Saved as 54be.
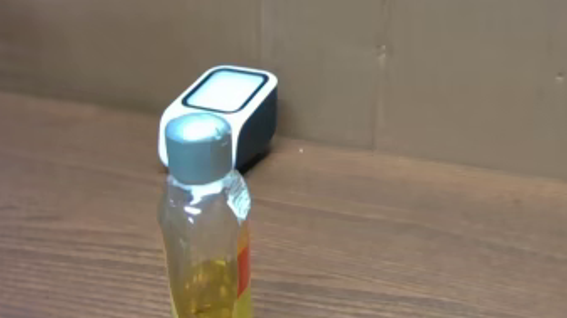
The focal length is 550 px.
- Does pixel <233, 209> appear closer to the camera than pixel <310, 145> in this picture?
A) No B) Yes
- B
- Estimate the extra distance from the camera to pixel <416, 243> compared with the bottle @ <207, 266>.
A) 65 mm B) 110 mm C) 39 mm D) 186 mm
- D
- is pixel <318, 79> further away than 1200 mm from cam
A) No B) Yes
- A
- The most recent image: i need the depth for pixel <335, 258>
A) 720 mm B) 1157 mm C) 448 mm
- C
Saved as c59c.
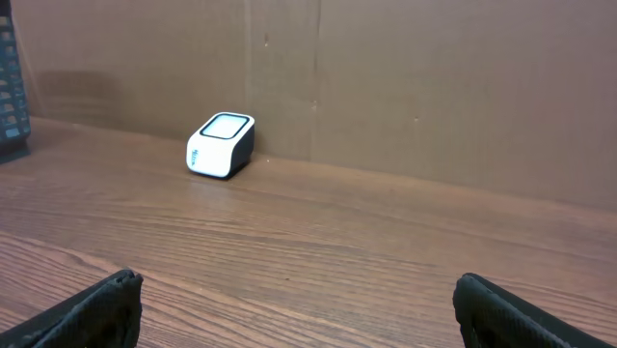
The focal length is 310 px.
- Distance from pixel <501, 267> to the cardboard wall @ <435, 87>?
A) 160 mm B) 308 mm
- B
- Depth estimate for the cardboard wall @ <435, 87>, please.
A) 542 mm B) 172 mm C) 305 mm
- A
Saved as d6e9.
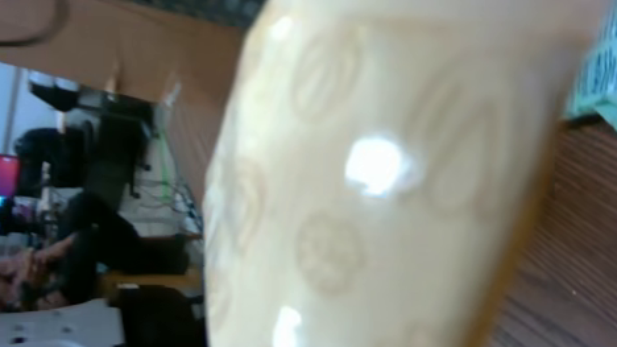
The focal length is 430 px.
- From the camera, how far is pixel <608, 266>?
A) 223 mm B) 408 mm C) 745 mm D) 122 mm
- A
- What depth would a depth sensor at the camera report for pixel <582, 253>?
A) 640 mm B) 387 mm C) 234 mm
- C
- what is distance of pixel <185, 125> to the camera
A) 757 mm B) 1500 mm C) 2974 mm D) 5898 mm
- A
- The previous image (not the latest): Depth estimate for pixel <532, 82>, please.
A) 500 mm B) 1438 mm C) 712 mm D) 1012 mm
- A
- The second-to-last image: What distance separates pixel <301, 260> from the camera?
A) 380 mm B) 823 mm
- A
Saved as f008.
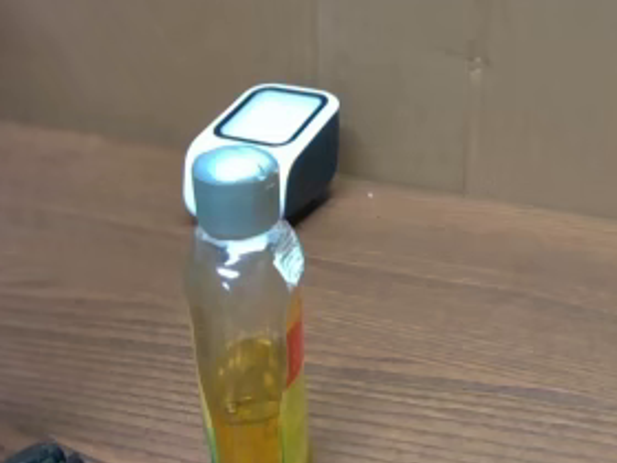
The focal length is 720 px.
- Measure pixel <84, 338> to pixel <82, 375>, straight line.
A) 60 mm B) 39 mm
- B
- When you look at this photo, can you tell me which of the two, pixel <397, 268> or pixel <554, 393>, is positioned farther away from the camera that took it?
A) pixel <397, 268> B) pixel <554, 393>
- A
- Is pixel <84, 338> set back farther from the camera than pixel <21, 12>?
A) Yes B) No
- B
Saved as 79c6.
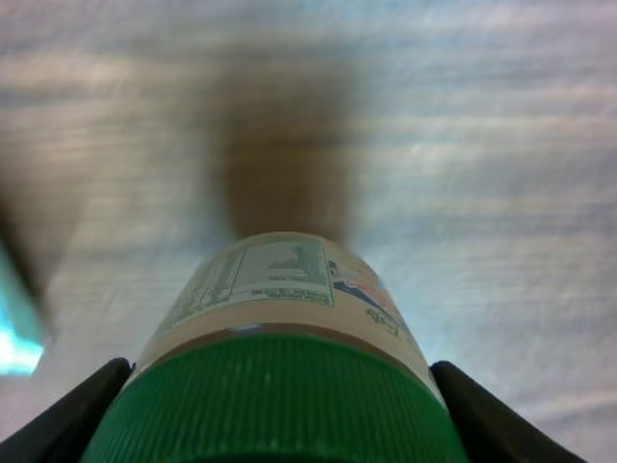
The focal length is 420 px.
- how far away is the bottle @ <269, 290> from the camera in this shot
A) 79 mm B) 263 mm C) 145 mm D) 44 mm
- A
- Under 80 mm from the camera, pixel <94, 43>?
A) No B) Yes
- A
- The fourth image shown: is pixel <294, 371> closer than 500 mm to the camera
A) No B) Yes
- B
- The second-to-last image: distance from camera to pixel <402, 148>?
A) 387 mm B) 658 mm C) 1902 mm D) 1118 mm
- B
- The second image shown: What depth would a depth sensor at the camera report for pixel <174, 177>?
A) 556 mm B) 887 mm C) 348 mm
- A
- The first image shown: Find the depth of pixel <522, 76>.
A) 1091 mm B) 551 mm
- B
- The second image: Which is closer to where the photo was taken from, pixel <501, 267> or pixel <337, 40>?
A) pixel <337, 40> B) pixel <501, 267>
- B
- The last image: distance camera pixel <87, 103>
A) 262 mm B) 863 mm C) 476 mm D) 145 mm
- D
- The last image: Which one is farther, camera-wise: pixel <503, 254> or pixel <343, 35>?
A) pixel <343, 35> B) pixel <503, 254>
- B
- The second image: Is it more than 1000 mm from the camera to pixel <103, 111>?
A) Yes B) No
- B
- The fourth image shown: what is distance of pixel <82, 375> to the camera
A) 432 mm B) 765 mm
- A
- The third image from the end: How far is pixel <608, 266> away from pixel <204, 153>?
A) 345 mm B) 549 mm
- B
